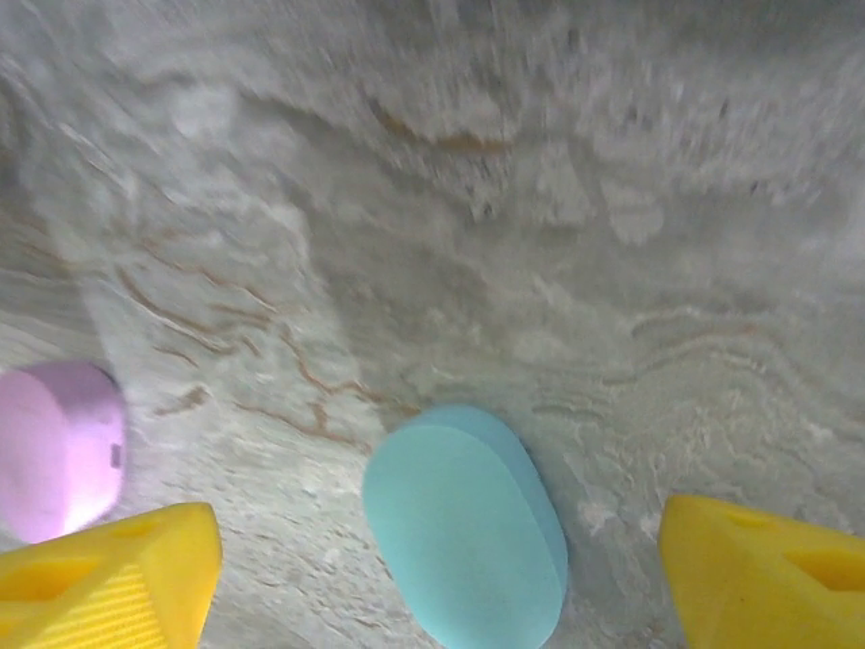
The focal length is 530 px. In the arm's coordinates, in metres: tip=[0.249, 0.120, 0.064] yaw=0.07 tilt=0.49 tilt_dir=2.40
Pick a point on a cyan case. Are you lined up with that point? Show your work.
Cyan case: pixel (466, 527)
Where the gripper would land: (483, 468)
Error right in the image ~ -0.004 m
Error up in the image ~ -0.015 m
Image right, in the arm's axes = (cos(yaw), sin(yaw)) = (cos(0.07), sin(0.07)) = (0.998, 0.070)
Image up, in the arm's axes = (-sin(yaw), cos(yaw)) = (-0.070, 0.998)
Move = error right * image right + error up * image up = -0.004 * (0.998, 0.070) + (-0.015) * (-0.070, 0.998) = (-0.003, -0.015) m
Target = tip + move = (0.249, 0.120) + (-0.003, -0.015) = (0.246, 0.105) m
Length of the move = sqrt((-0.003)**2 + (-0.015)**2) = 0.015 m
Lined up (within 0.02 m)? 0.015 < 0.02, so yes
